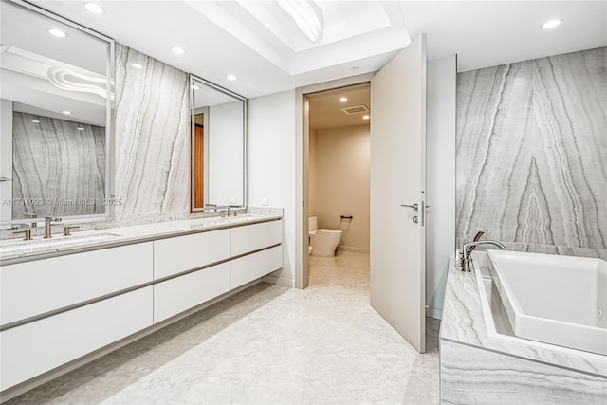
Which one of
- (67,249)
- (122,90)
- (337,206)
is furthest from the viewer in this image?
(337,206)

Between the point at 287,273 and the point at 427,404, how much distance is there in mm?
2024

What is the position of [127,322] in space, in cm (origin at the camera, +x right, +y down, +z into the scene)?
(-106, 72, 169)

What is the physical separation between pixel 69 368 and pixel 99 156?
4.46ft

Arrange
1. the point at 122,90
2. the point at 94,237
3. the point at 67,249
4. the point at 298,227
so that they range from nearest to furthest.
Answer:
the point at 67,249 → the point at 94,237 → the point at 122,90 → the point at 298,227

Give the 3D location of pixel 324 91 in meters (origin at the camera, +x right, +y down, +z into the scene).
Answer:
(0.23, -1.18, 3.00)

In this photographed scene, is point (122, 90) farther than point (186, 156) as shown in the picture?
No

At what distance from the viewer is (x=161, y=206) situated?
250 centimetres

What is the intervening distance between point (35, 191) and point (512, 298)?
9.16 ft

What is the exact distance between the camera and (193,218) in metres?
2.82

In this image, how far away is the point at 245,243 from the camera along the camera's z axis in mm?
2691

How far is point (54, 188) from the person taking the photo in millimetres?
1828

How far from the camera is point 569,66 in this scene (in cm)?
228

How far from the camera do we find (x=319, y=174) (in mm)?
5488

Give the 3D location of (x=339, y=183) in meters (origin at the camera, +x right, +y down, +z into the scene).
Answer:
(0.67, -0.36, 5.30)

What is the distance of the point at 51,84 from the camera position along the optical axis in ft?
5.97

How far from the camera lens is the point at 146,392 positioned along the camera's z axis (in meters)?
1.54

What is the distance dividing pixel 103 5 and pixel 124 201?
1.30 m

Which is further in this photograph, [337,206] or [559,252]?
[337,206]

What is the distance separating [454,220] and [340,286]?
1474 millimetres

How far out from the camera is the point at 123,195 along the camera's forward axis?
7.20 ft

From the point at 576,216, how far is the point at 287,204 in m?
2.57
